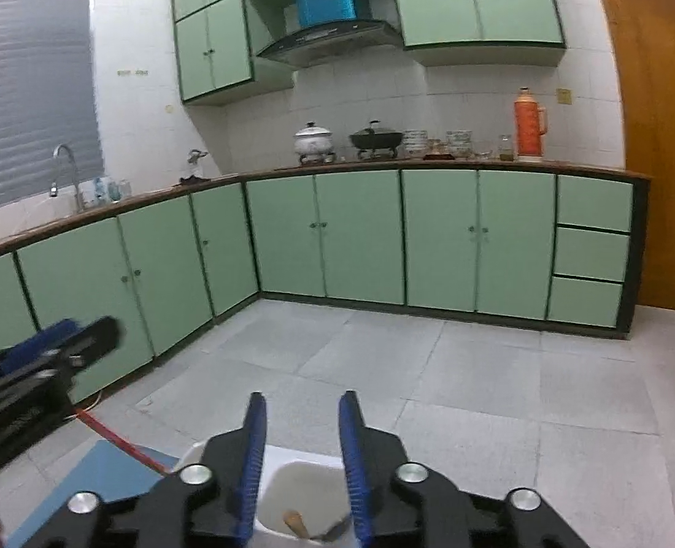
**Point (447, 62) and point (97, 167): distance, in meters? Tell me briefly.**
The 3D distance between point (447, 62) and point (97, 167) comes to 2.03m.

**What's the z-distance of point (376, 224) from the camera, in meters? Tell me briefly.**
In this image, the depth of point (376, 224) is roughly 1.86m.

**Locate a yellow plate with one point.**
I don't see the yellow plate anywhere in the frame.

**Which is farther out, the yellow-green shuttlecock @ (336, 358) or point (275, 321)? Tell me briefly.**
There isn't a yellow-green shuttlecock in this view.

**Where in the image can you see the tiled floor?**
(486, 379)

